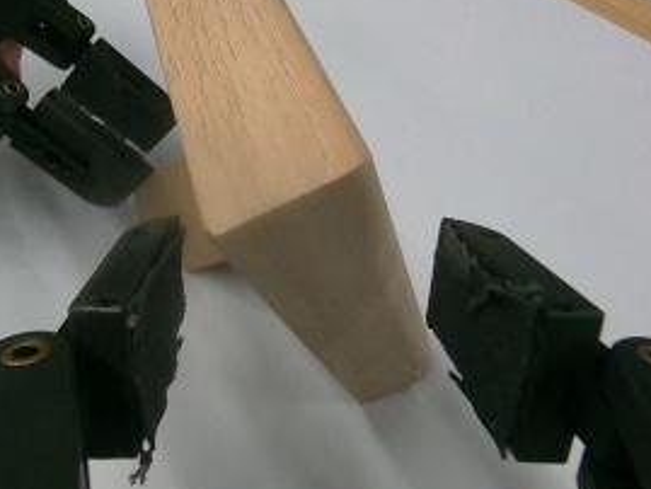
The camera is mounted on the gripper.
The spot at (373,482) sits 16.9 cm from the camera.
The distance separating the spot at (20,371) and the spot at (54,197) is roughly 18.2 cm.
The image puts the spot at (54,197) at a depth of 21.8 cm.
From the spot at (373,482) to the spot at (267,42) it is 13.5 cm.
